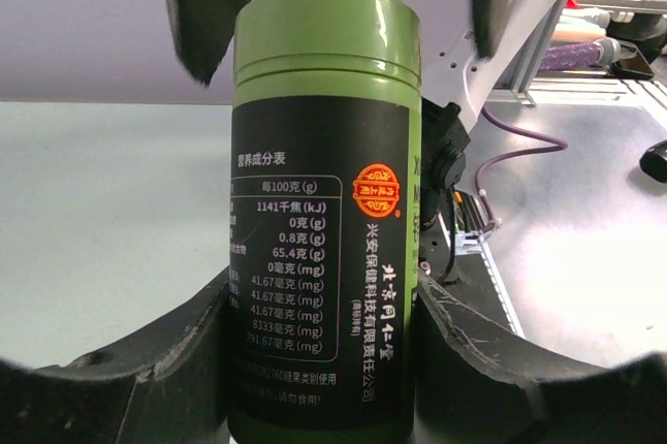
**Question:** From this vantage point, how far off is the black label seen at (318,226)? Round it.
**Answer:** approx. 4 inches

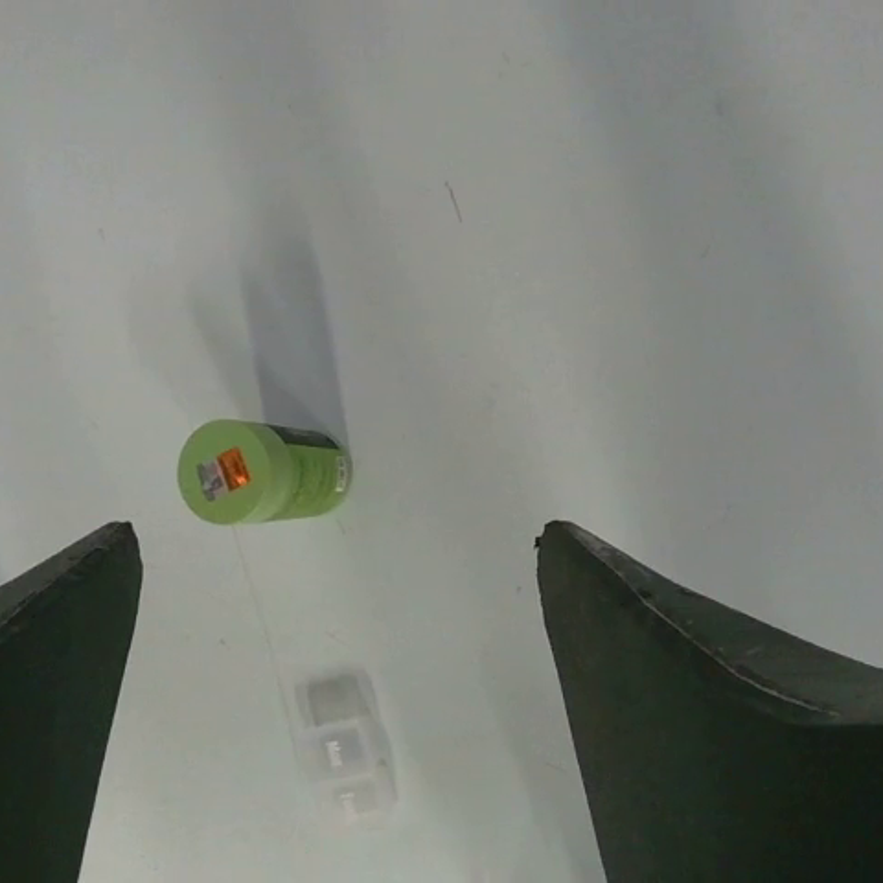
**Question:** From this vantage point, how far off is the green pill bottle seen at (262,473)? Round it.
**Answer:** approx. 14 inches

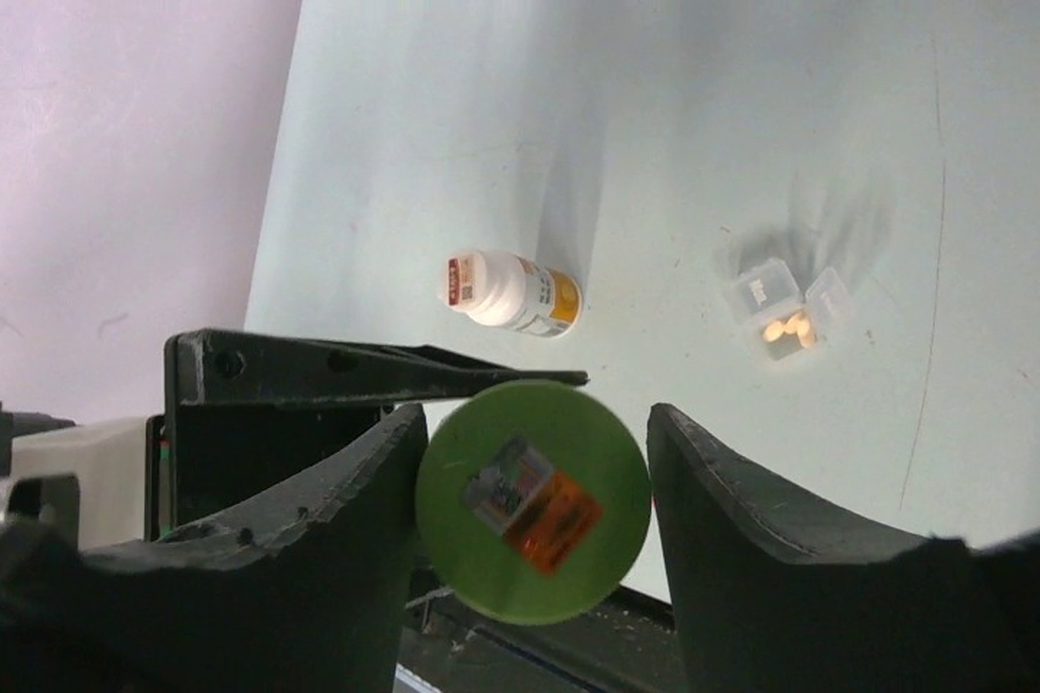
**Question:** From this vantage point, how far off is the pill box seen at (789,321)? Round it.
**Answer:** approx. 15 inches

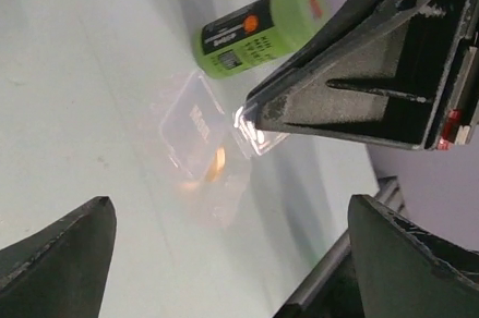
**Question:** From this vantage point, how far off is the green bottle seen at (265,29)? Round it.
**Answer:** approx. 14 inches

